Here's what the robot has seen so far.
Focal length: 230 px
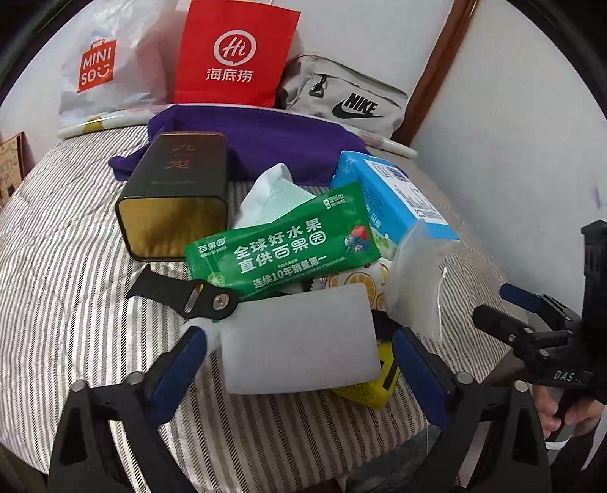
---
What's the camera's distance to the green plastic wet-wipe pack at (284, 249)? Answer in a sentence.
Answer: Looking through the camera, the green plastic wet-wipe pack at (284, 249) is about 0.145 m away.
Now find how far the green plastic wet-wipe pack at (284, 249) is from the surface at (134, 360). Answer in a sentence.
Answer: The surface at (134, 360) and the green plastic wet-wipe pack at (284, 249) are 0.124 m apart.
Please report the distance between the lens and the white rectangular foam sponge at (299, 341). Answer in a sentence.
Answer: From the viewpoint of this photo, the white rectangular foam sponge at (299, 341) is 0.110 m away.
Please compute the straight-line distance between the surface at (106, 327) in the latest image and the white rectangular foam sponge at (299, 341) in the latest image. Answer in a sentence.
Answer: A straight line from the surface at (106, 327) in the latest image to the white rectangular foam sponge at (299, 341) in the latest image would be 0.135 m long.
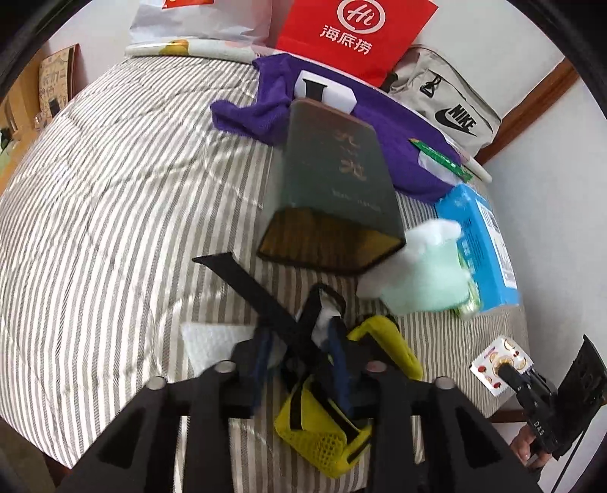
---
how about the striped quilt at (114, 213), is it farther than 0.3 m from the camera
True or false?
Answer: False
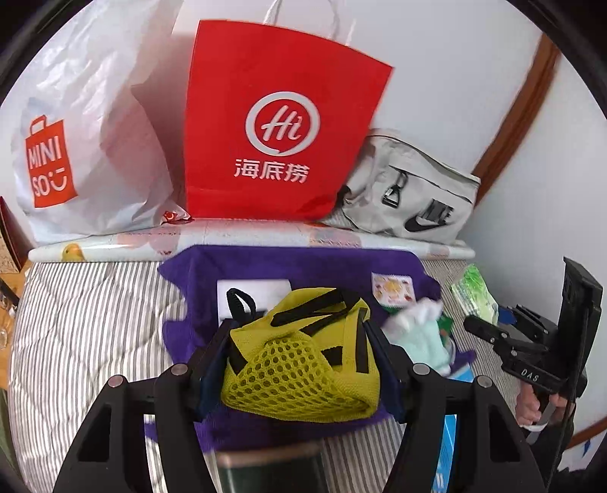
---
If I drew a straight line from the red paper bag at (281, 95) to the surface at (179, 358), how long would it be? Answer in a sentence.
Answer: The Euclidean distance from the red paper bag at (281, 95) to the surface at (179, 358) measures 0.280 m.
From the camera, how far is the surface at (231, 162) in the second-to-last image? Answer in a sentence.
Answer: The distance from the camera to the surface at (231, 162) in the second-to-last image is 0.178 m.
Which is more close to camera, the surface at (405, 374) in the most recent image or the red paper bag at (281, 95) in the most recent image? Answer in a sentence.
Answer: Weighing the surface at (405, 374) in the most recent image against the red paper bag at (281, 95) in the most recent image for camera distance, the nearer is the surface at (405, 374) in the most recent image.
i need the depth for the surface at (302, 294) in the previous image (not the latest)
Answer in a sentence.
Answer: The camera is separated from the surface at (302, 294) in the previous image (not the latest) by 0.157 m.
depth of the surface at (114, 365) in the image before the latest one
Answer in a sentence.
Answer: From where the picture was taken, the surface at (114, 365) in the image before the latest one is about 0.094 m away.
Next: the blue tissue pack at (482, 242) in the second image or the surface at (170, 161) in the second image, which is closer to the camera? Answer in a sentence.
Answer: Depth-wise, of the blue tissue pack at (482, 242) in the second image and the surface at (170, 161) in the second image, the nearer is the surface at (170, 161) in the second image.
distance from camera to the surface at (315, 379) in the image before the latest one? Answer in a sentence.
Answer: Relative to the camera, the surface at (315, 379) in the image before the latest one sits at a depth of 0.113 m.
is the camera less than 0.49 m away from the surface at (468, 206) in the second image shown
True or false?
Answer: True
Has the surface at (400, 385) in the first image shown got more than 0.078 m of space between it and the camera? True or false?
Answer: True
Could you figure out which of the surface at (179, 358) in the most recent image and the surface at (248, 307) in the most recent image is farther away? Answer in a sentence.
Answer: Between the surface at (179, 358) in the most recent image and the surface at (248, 307) in the most recent image, the greater distance from the camera belongs to the surface at (248, 307) in the most recent image.
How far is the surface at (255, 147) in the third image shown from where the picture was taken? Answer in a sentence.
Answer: The distance from the camera to the surface at (255, 147) in the third image shown is 0.251 m.
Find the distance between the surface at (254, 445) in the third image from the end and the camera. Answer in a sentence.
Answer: The surface at (254, 445) in the third image from the end sits 0.105 m from the camera.
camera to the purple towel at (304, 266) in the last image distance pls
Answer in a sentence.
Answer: The depth at the purple towel at (304, 266) in the last image is 0.296 m.
